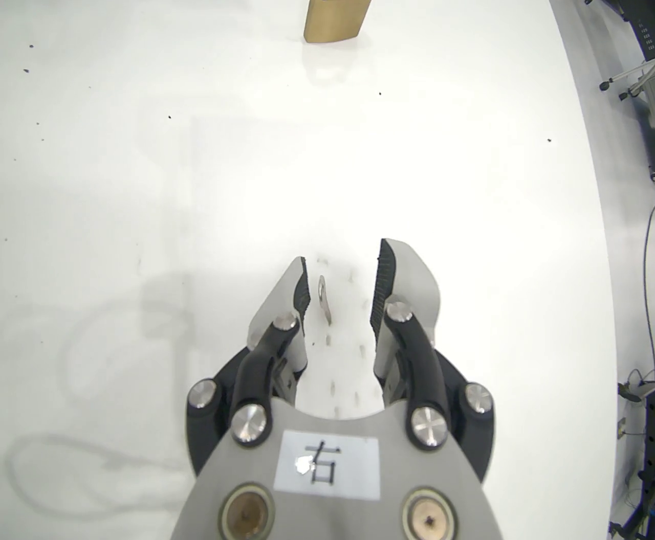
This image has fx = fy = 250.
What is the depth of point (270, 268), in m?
0.15
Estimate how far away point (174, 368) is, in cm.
13.1
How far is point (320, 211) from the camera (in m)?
0.16
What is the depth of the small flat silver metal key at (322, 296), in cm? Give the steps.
Real span ≈ 3.1 cm
Edges: (319, 276), (328, 325)
Span in pixels = sqrt((328 - 319)^2 + (325 - 276)^2) = 50 px
Depth = focal length * real span / span in pixels = 250 * 3.1 / 50 = 15.5 cm
